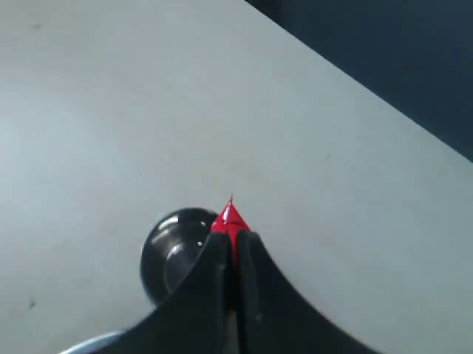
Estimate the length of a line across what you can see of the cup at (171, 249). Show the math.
True span ≈ 6.0 cm
Endpoints: (148, 295), (192, 208)
Span in pixels = √((192 - 148)² + (295 - 208)²) = 97 px
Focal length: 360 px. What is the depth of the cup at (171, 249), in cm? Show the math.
Depth = focal length · true span / span in pixels = 360 · 6.0 / 97 = 22.3 cm
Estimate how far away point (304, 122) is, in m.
0.372
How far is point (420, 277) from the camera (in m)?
0.317
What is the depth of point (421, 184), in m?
0.355
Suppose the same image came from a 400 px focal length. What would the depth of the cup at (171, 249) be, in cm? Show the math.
Depth = focal length · true span / span in pixels = 400 · 6.0 / 97 = 24.7 cm
